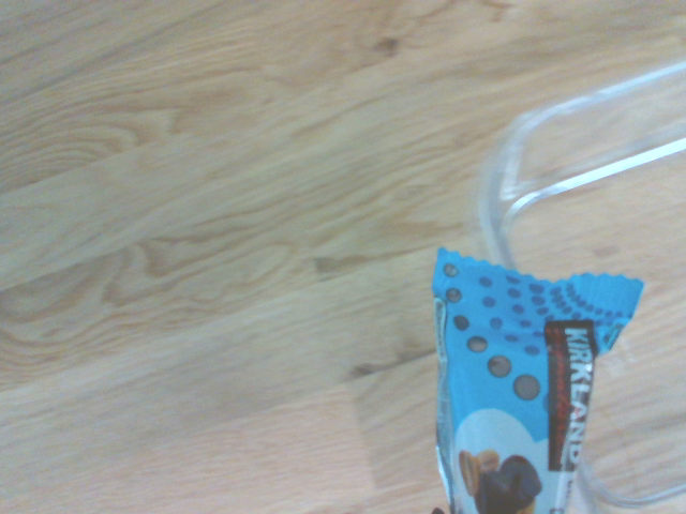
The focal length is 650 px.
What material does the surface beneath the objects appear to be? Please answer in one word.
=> Wood
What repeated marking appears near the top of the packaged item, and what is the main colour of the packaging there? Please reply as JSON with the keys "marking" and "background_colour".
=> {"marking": "dots", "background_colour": "blue"}
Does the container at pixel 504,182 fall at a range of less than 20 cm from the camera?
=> Nope.
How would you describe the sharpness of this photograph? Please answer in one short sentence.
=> The photograph is somewhat blurry.
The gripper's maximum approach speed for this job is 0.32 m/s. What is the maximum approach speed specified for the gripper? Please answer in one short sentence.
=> The maximum approach speed is 0.32 m/s.
